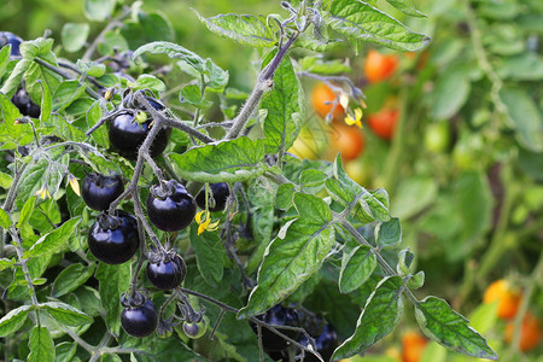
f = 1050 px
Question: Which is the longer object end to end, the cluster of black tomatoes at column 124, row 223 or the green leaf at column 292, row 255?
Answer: the cluster of black tomatoes

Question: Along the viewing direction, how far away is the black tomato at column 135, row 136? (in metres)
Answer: 0.675 metres

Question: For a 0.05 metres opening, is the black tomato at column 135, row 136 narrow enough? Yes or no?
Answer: yes

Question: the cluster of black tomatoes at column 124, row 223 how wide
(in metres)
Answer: 0.087 metres

